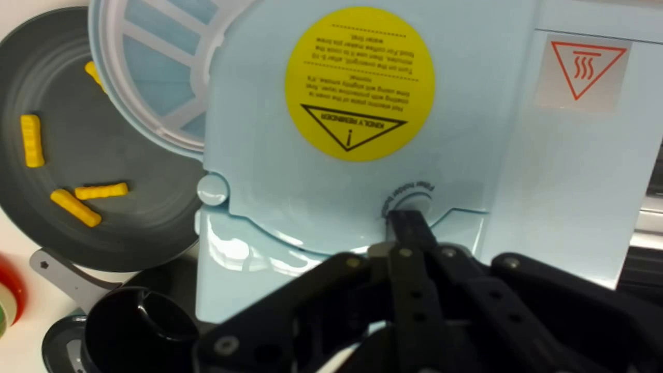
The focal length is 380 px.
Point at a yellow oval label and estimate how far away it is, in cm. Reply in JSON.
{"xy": [360, 75], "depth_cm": 16.4}
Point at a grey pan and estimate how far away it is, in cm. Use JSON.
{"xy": [97, 152], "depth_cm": 39.6}
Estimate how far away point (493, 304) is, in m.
0.094
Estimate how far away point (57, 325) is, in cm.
42.1
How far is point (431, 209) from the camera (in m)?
0.174
